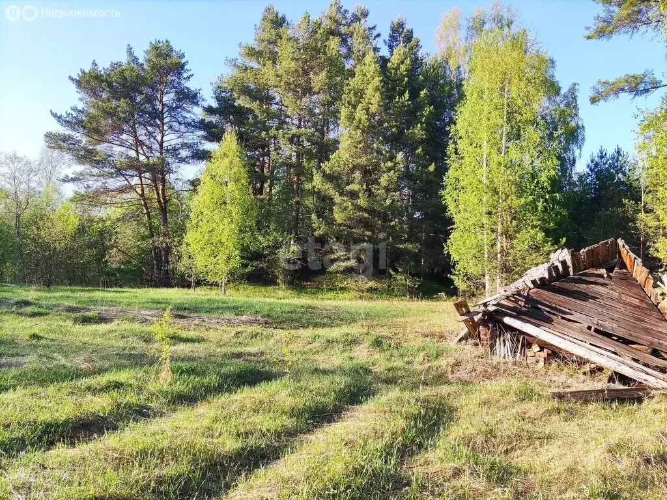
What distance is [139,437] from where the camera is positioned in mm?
4250

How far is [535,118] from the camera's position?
15.4 metres

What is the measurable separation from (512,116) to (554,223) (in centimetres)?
728

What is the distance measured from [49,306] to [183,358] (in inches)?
317

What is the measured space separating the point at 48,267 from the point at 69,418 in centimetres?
2367

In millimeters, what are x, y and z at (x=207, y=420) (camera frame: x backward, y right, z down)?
(-4809, -1483, 2011)

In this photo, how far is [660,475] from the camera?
3879 mm

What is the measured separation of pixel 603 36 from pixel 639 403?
10382 mm

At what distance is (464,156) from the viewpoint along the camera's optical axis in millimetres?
16469

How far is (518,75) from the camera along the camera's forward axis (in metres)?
15.4

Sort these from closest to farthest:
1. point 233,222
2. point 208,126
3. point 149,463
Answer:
point 149,463, point 233,222, point 208,126

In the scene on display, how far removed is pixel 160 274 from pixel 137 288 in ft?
14.0

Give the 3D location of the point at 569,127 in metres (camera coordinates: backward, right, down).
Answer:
(-15.27, 8.82, -4.56)

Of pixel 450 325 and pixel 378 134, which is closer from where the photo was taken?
pixel 450 325

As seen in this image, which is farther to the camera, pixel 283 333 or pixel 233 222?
pixel 233 222

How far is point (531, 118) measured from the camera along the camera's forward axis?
1529 cm

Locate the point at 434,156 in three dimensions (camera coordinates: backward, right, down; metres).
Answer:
(-28.02, 6.94, -6.41)

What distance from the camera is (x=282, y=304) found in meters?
18.0

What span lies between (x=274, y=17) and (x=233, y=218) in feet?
55.8

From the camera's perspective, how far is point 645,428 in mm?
4992

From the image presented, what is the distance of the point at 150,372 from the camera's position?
662 centimetres

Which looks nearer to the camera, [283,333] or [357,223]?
[283,333]

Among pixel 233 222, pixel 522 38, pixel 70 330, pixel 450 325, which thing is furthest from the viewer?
pixel 233 222
